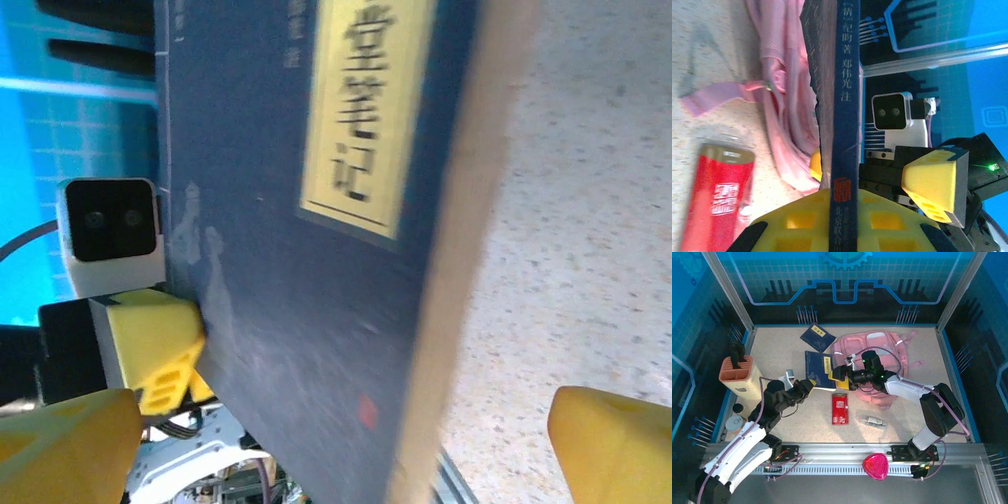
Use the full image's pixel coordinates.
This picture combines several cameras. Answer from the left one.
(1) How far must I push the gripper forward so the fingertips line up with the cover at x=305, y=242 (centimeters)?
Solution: 2.3
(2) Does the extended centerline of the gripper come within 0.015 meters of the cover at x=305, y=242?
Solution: no
